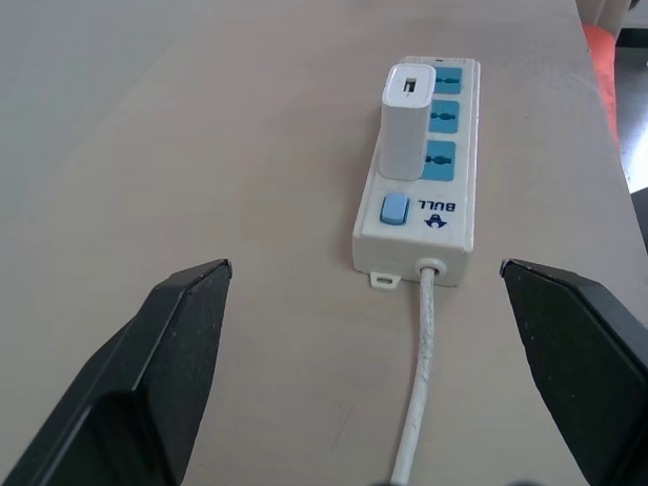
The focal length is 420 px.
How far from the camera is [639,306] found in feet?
0.651

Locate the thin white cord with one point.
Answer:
(420, 389)

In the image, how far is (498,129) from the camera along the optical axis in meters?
0.286

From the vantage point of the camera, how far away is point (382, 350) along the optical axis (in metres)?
0.197

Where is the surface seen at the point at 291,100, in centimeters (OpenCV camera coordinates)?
(-2.5, -11.3, 32.9)

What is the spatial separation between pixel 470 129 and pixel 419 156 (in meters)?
0.054

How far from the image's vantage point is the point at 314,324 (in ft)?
0.685

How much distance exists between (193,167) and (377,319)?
0.555ft

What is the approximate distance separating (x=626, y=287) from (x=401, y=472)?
14.6cm

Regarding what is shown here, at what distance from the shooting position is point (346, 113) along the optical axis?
1.023 feet

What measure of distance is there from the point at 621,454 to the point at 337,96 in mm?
304

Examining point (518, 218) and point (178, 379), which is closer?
point (178, 379)

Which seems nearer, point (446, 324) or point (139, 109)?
point (446, 324)

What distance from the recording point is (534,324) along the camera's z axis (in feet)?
0.292

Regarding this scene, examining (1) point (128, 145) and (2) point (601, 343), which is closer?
(2) point (601, 343)

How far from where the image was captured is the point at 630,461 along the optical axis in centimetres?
6.3

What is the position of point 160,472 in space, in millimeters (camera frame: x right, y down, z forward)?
(-27, 38, 68)

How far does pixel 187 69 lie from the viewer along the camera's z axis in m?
0.371

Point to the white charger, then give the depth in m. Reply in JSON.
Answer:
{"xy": [402, 132], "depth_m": 0.197}
